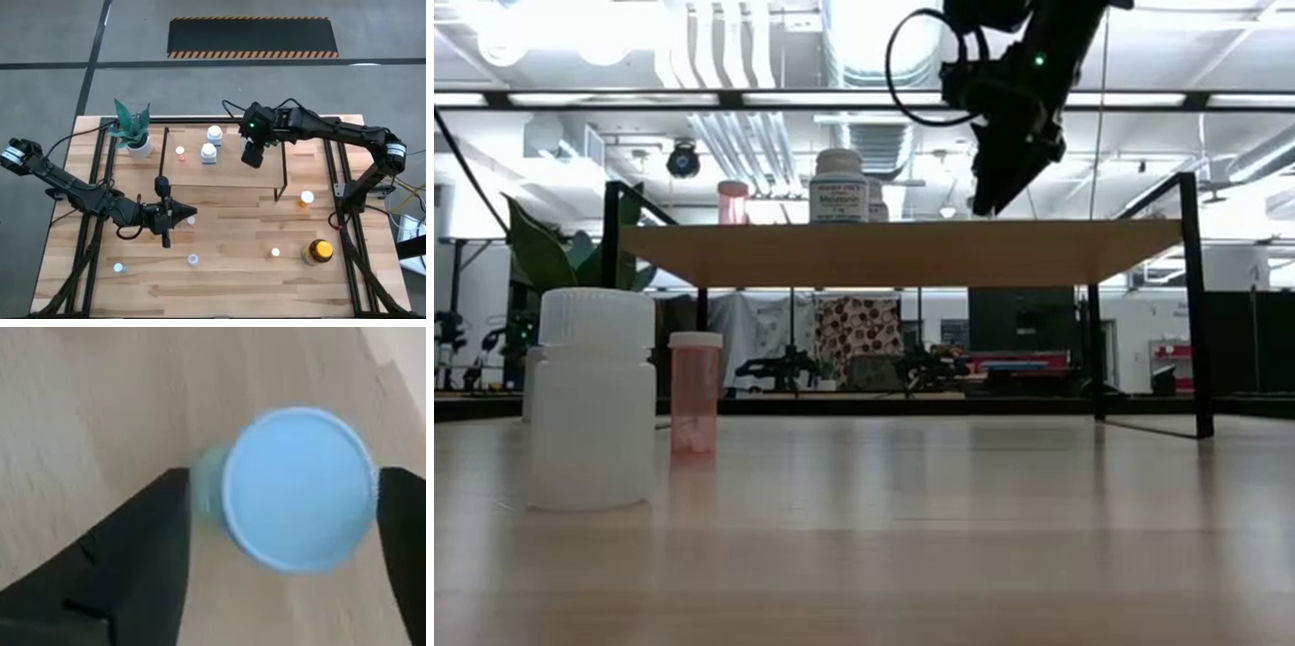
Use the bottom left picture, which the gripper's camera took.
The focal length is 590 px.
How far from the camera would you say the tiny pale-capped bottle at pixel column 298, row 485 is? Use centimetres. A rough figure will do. Somewhere near 10 cm.
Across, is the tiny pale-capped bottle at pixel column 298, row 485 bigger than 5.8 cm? Nope.
